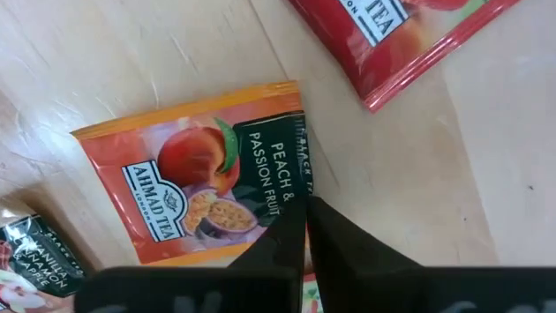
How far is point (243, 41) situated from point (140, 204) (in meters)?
0.064

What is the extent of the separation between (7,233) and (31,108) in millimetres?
51

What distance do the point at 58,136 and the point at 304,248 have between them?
94mm

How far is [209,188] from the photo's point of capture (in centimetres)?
9.7

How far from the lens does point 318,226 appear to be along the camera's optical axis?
0.085m

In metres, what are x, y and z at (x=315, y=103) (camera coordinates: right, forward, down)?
(0.012, 0.089, -0.016)

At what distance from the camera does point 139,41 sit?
0.086 m

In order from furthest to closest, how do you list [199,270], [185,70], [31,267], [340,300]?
[31,267], [185,70], [340,300], [199,270]

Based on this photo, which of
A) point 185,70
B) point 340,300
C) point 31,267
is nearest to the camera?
point 340,300

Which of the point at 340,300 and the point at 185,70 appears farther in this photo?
the point at 185,70

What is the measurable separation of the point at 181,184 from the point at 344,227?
0.179 feet

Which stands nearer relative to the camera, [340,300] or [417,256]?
[340,300]

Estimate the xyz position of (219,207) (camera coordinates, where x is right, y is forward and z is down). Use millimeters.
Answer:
(-20, 100, 18)

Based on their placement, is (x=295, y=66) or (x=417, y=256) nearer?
(x=295, y=66)

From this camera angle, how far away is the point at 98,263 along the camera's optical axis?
0.402 ft

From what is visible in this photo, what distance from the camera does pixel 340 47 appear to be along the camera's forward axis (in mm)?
81

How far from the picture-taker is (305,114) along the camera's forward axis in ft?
0.295

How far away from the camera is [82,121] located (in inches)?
3.81

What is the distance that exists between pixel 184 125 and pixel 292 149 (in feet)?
0.113

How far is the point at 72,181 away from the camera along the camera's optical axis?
0.352 feet

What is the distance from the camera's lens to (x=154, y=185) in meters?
0.096

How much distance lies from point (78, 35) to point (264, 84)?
5.9cm

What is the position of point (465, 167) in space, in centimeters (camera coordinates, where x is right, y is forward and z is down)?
(6.1, 9.3, 0.3)
